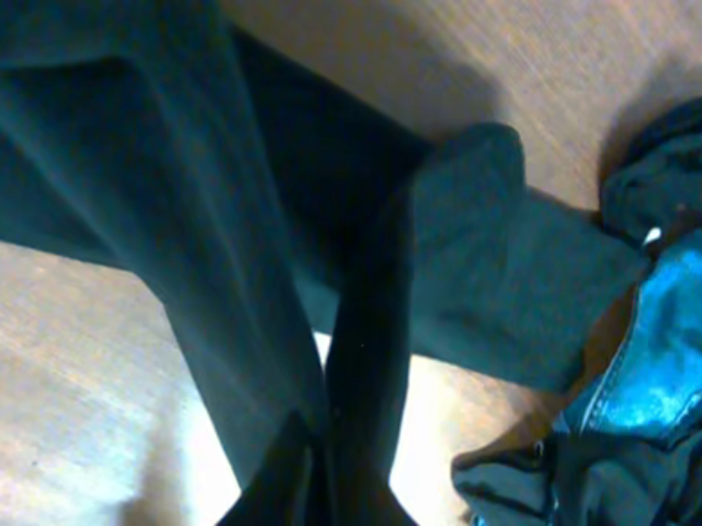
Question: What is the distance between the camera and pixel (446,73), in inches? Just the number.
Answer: 12.8

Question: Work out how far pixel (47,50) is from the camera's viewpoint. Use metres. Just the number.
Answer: 0.247

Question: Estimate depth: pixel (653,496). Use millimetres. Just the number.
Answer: 380

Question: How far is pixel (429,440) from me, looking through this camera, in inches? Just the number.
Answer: 16.4

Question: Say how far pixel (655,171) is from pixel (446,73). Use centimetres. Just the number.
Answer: 16.7

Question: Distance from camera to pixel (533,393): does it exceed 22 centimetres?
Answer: yes

